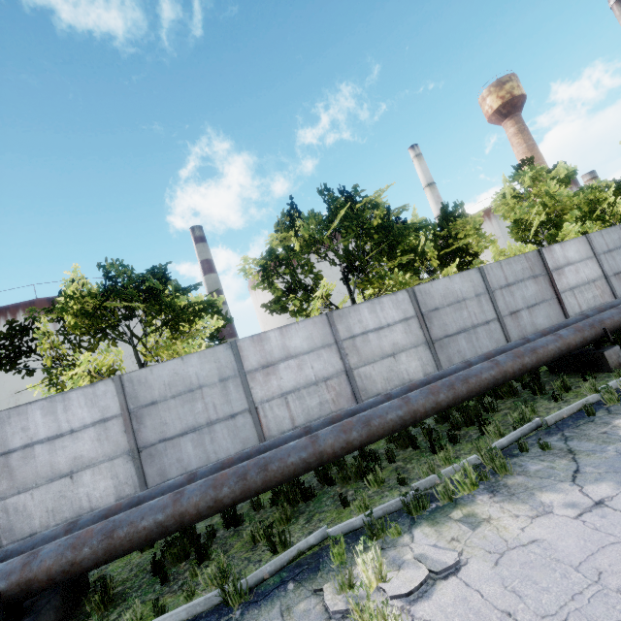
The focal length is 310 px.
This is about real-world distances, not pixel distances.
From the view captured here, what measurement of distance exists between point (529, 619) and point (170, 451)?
24.1 ft

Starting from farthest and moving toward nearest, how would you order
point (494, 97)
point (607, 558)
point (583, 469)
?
point (494, 97), point (583, 469), point (607, 558)

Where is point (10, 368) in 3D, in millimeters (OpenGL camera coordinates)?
(-9642, -1854, -9969)

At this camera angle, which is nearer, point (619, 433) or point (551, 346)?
point (619, 433)

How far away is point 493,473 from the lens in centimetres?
497

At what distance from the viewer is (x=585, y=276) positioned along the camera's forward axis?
39.9 ft

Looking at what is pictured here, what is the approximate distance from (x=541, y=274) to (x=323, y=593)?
489 inches

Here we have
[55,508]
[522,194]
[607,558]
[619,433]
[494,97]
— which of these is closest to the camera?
[607,558]

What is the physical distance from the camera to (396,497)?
522 cm

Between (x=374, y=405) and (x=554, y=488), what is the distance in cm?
339

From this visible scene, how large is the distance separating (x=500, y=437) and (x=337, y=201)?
28.5 ft

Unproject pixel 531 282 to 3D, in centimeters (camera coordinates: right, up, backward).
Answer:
(803, 101, -1130)

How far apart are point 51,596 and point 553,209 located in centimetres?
2107

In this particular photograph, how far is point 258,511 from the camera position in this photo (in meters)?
6.41

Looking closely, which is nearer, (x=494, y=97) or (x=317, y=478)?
(x=317, y=478)

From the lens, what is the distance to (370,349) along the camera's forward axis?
9.42 m

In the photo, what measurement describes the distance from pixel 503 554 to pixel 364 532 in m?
1.87

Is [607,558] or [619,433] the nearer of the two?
[607,558]

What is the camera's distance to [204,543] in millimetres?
5262

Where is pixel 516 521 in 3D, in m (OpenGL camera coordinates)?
(2.51, -2.57, -3.78)

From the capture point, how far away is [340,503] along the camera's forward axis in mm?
5656

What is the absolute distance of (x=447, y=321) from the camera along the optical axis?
33.3ft

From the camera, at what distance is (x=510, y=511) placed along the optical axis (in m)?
3.98
